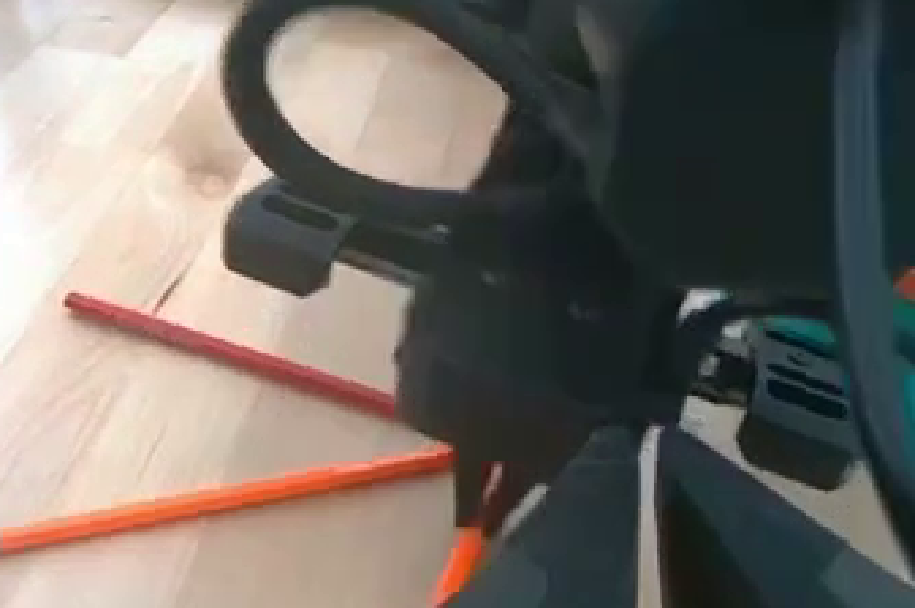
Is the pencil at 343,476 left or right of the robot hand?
Should be left.

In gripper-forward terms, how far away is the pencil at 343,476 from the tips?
The pencil at 343,476 is 17.4 cm ahead.

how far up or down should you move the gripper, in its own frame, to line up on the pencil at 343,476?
Move the gripper 9.5 cm down.

